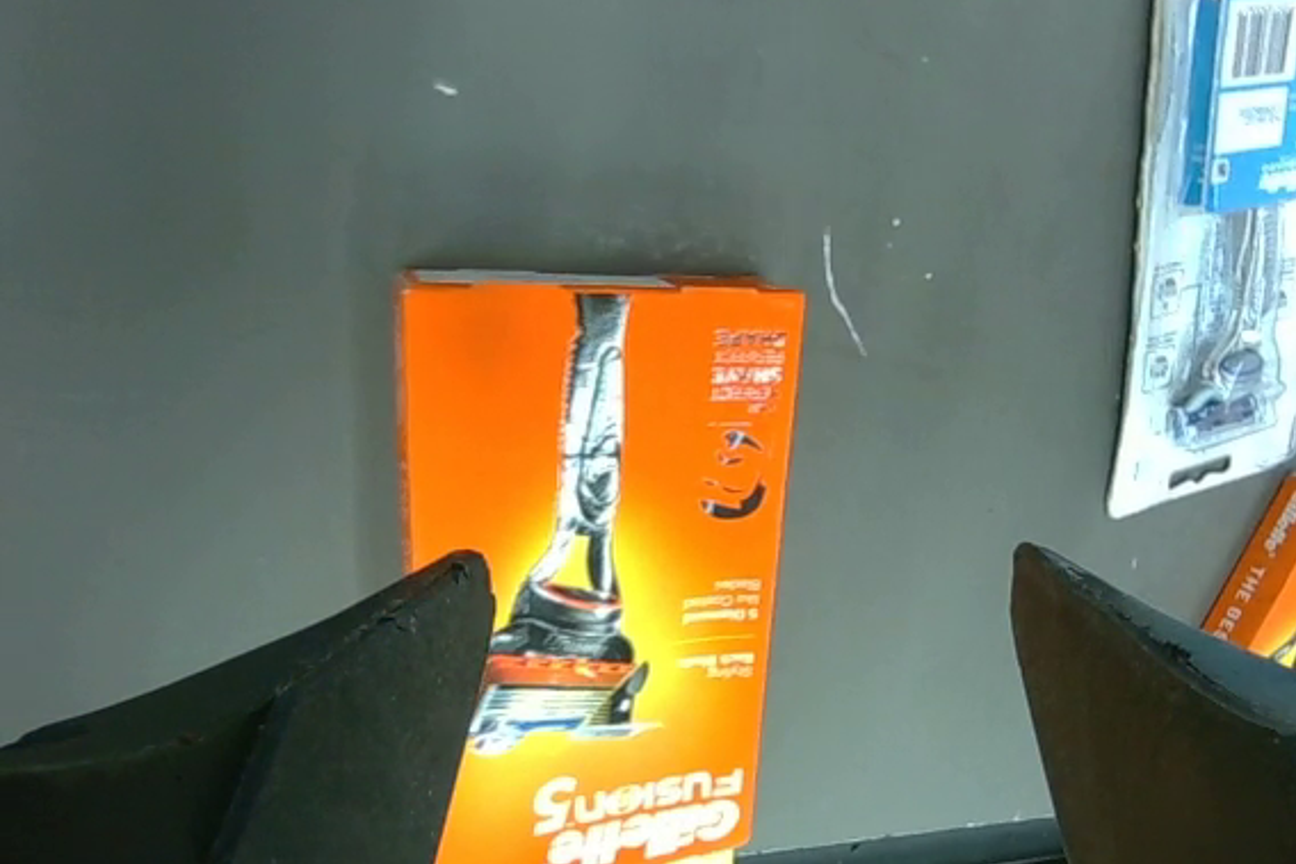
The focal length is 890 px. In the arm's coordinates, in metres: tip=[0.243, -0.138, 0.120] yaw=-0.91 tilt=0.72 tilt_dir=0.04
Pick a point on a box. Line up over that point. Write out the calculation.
Box: at (596, 425)
Where the gripper would land: (596, 443)
Error right in the picture ≈ 0.001 m
Error up in the picture ≈ 0.004 m
Picture right, in the arm's axes = (cos(yaw), sin(yaw)) = (cos(-0.91), sin(-0.91)) = (0.614, -0.790)
Picture up, in the arm's axes = (-sin(yaw), cos(yaw)) = (0.790, 0.614)
Move = error right × picture right + error up × picture up = 0.001 × (0.614, -0.790) + 0.004 × (0.790, 0.614) = (0.004, 0.002) m
Target = tip + move = (0.243, -0.138) + (0.004, 0.002) = (0.247, -0.136) m
Distance to move = √(0.004² + 0.002²) = 0.004 m
Lined up before moving (within 0.02 m)? 0.004 < 0.02, so yes
